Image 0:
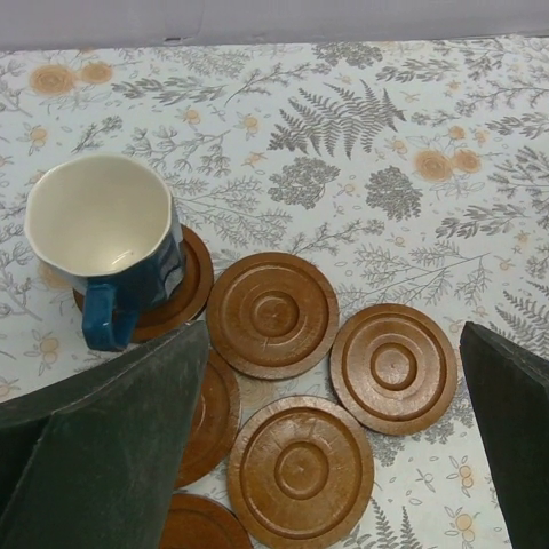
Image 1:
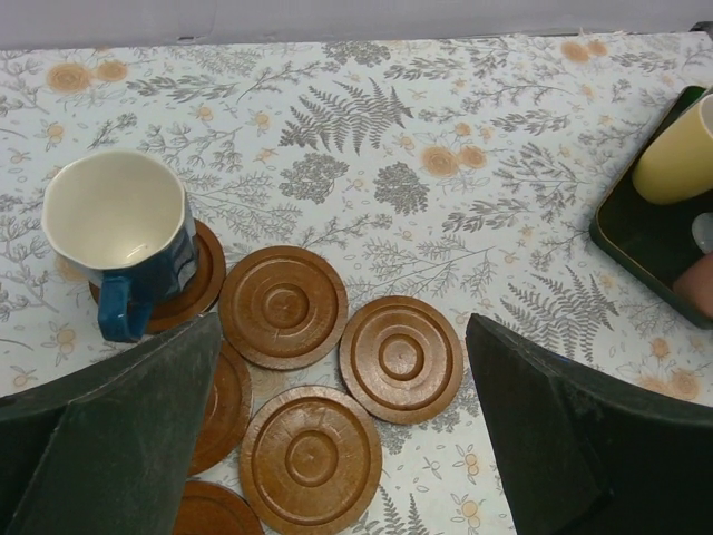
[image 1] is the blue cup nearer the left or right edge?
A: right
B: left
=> B
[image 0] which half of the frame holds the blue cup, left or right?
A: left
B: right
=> A
